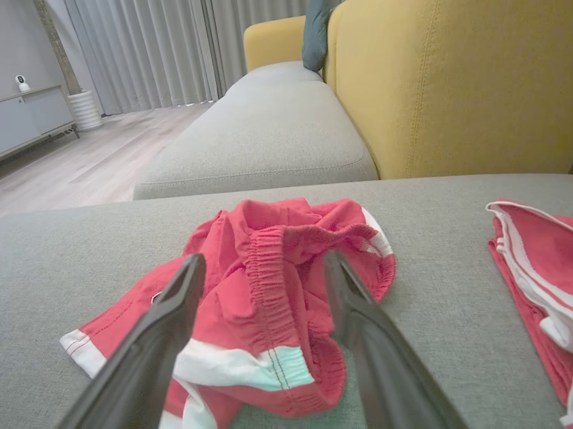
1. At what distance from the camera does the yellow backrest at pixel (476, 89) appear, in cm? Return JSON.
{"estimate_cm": 47.9}
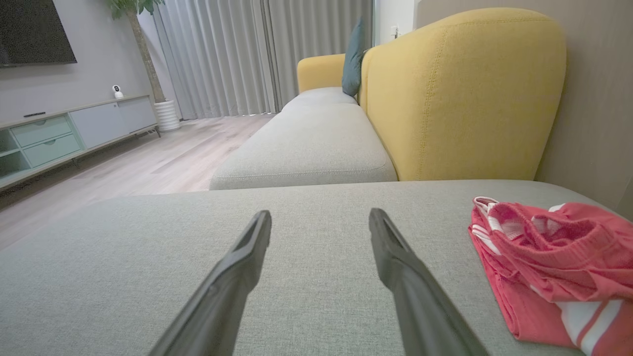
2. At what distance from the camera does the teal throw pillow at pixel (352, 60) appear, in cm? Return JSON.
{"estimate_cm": 169.8}
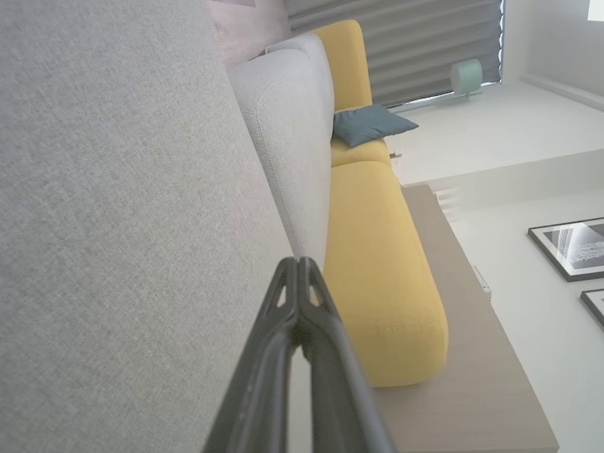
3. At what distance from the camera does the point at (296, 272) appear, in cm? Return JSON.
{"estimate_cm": 9.4}
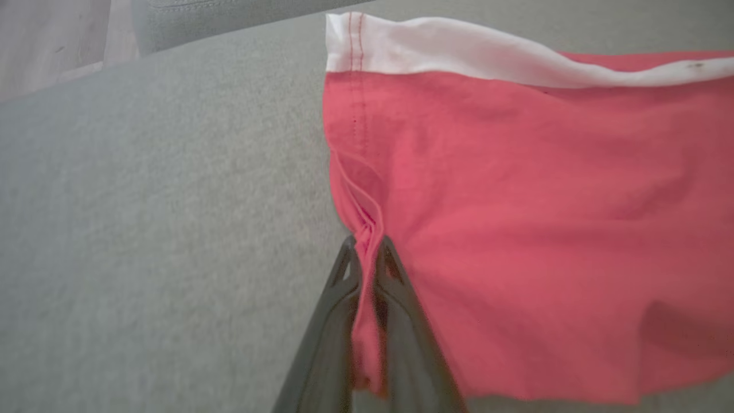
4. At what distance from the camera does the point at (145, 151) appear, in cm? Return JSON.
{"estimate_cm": 13.6}
